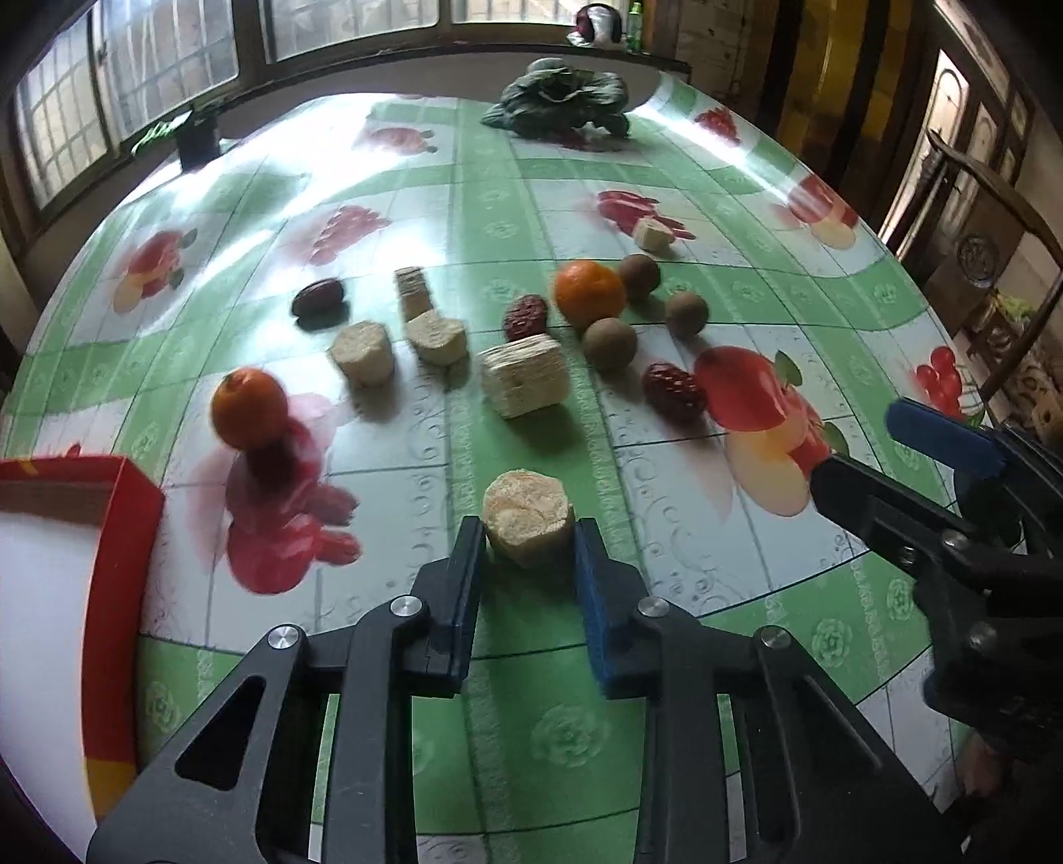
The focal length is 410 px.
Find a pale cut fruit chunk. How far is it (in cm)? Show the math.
Pixel: (527, 517)
Opposite edges: (506, 472), (546, 552)
Span in the image = √((546 - 506)² + (552 - 472)²) = 89 px
True span ≈ 2.8 cm
Depth = focal length · true span / span in the image = 410 · 2.8 / 89 = 12.9 cm
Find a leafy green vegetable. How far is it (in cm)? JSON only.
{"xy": [561, 100], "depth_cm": 34.3}
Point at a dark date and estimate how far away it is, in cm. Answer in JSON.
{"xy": [318, 298], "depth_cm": 18.3}
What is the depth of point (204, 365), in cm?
17.3
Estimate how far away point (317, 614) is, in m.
0.11
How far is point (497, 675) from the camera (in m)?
0.10
